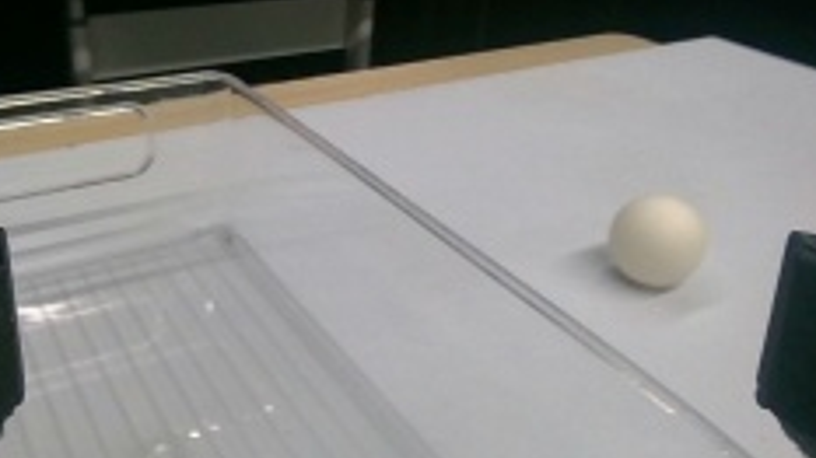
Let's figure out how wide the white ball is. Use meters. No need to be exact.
I'd say 0.04 m.
